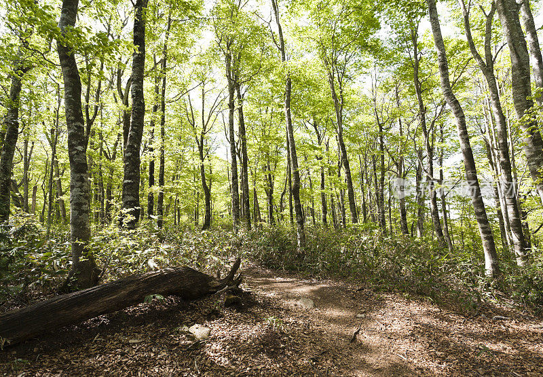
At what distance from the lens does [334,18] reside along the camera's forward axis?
35.8 feet

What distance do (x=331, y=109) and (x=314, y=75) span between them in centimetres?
384

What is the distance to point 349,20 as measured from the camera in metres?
11.0

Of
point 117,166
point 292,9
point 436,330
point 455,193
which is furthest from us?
point 455,193

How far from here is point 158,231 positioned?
689 centimetres

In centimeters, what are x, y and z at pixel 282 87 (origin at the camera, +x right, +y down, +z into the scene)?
(54, -520, 1192)

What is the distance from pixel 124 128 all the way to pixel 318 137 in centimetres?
1393

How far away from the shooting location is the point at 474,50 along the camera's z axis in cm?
745

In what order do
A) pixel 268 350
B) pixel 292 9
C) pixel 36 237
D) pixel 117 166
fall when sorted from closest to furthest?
pixel 268 350, pixel 36 237, pixel 292 9, pixel 117 166

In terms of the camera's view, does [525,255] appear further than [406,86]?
No

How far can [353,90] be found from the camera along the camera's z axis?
1577 centimetres

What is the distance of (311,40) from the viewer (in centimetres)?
1145

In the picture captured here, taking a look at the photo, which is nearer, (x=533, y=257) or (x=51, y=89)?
(x=533, y=257)

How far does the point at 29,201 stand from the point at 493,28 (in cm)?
5532

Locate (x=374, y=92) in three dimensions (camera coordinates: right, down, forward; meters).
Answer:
(7.40, -6.88, 16.69)

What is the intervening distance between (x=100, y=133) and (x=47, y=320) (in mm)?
15704

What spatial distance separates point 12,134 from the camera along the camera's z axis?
796 cm

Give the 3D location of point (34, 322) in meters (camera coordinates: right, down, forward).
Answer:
(-3.02, 1.71, 2.96)

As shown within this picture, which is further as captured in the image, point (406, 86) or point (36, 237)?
point (406, 86)

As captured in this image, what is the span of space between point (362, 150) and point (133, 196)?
51.1 ft

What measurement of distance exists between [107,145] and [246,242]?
604 inches

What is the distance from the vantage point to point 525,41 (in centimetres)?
618

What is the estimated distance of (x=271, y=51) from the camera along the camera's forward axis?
13.2 m
